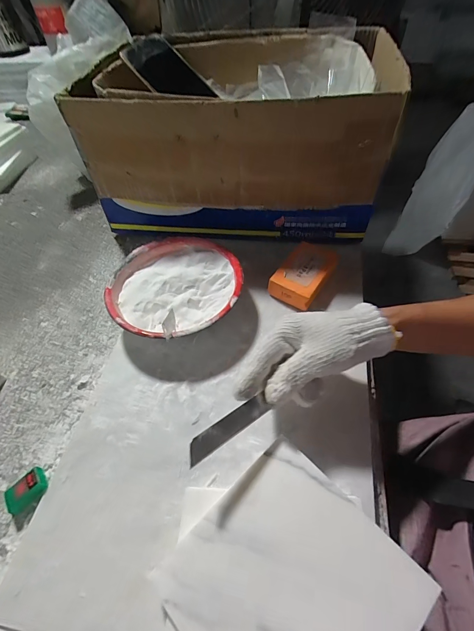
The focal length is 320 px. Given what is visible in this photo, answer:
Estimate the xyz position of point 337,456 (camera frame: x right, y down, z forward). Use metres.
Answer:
(0.099, 0.139, 0.319)

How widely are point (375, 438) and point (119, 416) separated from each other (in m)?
0.274

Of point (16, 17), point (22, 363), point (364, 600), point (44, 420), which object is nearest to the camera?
point (364, 600)

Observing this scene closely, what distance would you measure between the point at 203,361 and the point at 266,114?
0.285 metres

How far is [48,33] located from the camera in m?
0.871

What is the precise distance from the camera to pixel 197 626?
0.228 metres

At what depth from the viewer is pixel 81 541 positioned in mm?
286

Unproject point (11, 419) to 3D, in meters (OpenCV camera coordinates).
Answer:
(-0.257, 0.119, 0.370)

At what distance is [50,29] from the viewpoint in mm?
859

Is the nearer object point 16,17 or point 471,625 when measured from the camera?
point 471,625

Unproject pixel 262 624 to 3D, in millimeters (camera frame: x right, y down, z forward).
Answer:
(18, 215, 226)

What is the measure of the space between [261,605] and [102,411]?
9.11 inches

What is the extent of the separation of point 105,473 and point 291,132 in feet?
1.351

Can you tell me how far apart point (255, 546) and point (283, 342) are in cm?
16.4

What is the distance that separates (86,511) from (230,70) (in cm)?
67.8

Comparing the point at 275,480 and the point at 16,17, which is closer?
the point at 275,480

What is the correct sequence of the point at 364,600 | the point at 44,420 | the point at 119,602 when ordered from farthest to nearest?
the point at 44,420 > the point at 119,602 > the point at 364,600

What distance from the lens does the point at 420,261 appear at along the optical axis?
1441 mm

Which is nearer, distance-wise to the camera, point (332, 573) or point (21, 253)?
point (332, 573)

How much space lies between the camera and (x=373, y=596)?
0.761 feet

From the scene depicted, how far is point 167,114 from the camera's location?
37.2cm

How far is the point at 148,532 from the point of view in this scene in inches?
11.34

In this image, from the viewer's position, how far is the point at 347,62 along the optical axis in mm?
471
